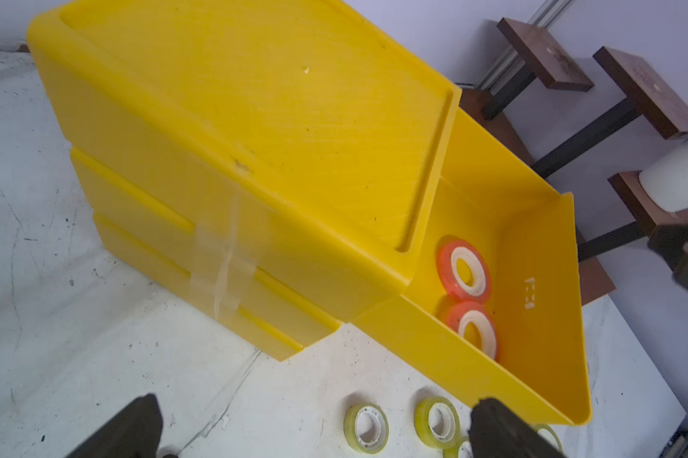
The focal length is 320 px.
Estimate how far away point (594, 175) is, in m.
0.60
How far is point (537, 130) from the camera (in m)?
0.69
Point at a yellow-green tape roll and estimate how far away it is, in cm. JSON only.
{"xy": [437, 427], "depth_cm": 36.3}
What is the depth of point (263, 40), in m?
0.20
